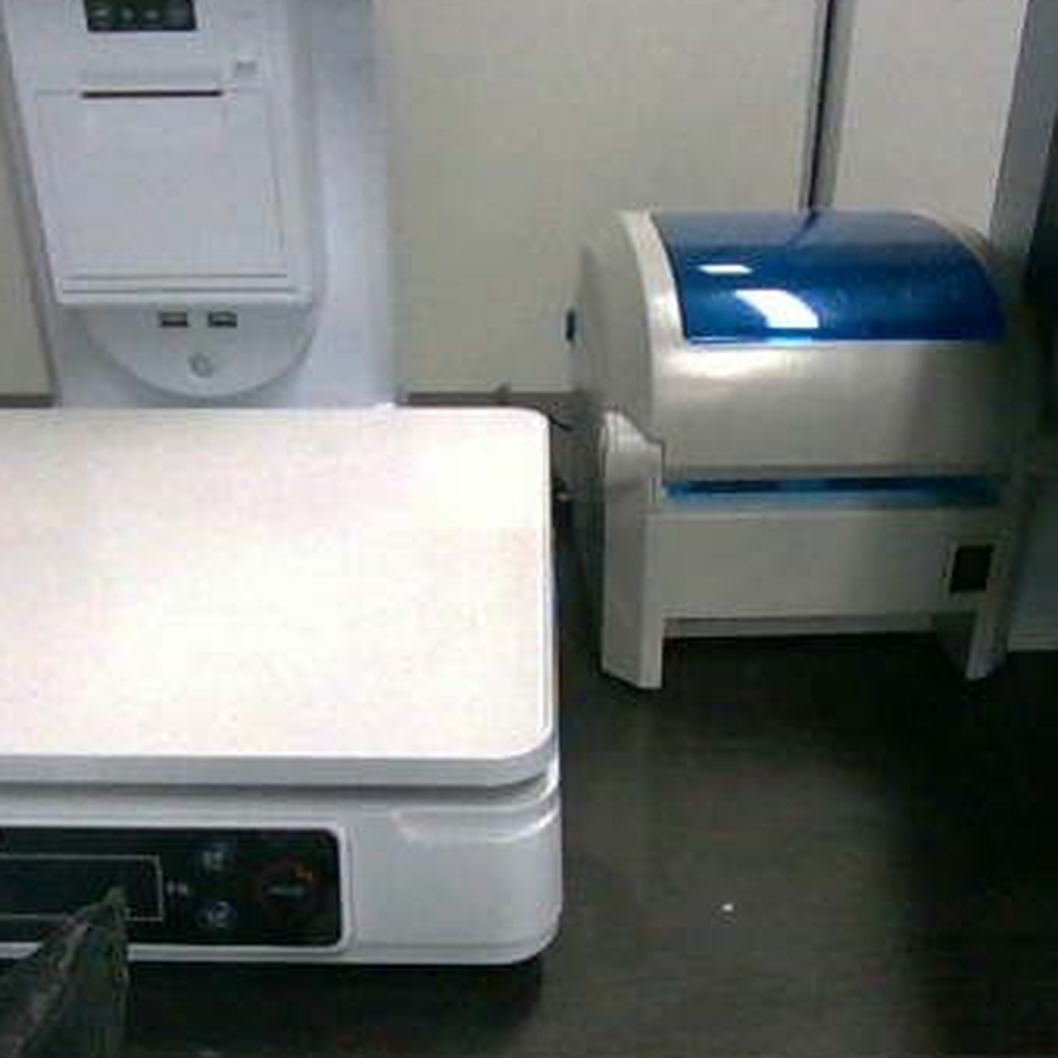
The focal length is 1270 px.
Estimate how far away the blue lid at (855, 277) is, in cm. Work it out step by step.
Real span: about 12.2 cm
Edges: (675, 277), (990, 277)
Span in pixels = 990 - 675 = 315 px
Depth = focal length * real span / span in pixels = 1270 * 12.2 / 315 = 49.2 cm
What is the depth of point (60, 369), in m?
0.667
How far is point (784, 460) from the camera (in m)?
0.488
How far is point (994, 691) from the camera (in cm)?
53.8
